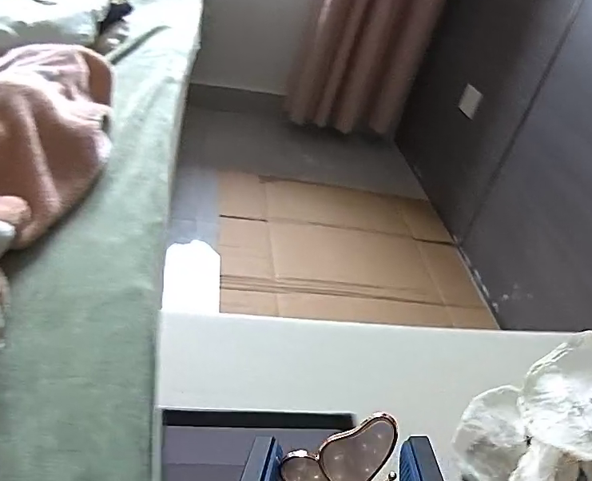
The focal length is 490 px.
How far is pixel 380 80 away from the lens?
1.704 metres

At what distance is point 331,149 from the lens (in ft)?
5.715

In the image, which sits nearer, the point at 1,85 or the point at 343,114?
the point at 1,85

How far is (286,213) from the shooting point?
1.337 m

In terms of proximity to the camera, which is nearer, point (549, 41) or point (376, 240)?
point (549, 41)

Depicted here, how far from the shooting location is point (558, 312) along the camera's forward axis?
3.144ft

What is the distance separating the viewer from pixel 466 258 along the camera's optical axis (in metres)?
1.346

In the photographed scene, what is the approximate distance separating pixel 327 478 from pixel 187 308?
911 mm

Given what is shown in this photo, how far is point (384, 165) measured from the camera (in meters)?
1.735

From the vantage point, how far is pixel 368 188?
1.567 metres

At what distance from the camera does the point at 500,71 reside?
1268mm

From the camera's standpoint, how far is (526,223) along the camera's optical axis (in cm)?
110.6

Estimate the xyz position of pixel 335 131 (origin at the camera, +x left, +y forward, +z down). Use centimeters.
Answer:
(-14.6, 187.8, -42.6)

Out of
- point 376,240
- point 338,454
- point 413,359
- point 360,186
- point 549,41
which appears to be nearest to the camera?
point 338,454

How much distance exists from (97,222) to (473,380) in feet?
1.176

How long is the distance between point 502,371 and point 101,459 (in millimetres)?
325

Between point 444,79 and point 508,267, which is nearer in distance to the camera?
point 508,267

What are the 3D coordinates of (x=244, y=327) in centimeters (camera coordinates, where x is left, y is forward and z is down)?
(3.9, 36.5, 6.5)

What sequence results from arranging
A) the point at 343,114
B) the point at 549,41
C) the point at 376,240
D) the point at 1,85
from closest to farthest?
1. the point at 1,85
2. the point at 549,41
3. the point at 376,240
4. the point at 343,114

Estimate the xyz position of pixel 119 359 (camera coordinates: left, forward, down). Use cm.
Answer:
(12.3, 31.6, 7.8)

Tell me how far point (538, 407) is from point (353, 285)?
101.0 cm

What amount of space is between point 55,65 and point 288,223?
0.830 meters

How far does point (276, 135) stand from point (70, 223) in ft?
4.461
